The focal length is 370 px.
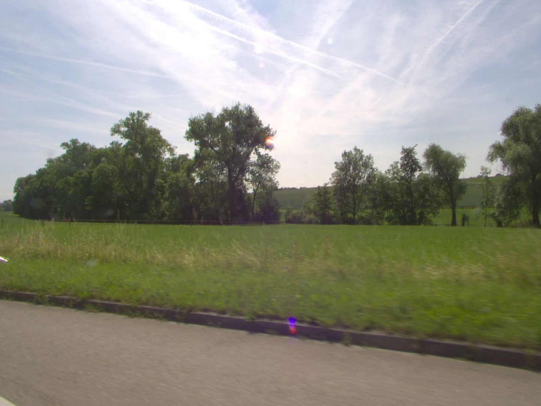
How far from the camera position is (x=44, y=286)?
6450 millimetres

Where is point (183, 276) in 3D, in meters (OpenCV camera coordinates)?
(-1.60, 1.30, 6.77)

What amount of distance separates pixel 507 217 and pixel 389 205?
786 inches

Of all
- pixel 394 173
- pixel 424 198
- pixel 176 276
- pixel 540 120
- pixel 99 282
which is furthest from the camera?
pixel 394 173

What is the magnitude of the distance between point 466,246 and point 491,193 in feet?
166

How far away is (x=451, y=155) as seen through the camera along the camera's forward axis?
64.9 meters

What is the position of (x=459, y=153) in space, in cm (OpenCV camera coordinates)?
(3505, -876, 6747)

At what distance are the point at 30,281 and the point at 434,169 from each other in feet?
236

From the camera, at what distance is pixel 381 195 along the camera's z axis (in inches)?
2946

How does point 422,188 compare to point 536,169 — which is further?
point 422,188

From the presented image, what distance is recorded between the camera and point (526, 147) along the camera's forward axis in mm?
55748

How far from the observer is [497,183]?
2367 inches

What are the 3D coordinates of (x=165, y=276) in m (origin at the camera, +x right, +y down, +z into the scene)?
(-1.95, 1.32, 6.86)

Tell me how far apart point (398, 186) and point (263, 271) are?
74133 mm

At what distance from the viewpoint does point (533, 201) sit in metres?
57.9

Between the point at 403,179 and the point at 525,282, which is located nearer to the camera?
the point at 525,282

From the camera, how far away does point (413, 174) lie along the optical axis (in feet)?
238

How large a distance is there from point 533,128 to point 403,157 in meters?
22.3

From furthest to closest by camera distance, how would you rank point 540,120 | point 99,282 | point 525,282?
point 540,120
point 99,282
point 525,282

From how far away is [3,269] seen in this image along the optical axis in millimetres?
7769

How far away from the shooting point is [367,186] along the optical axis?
3026 inches

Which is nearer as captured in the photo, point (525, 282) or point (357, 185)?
point (525, 282)

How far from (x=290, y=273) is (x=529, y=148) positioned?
2504 inches
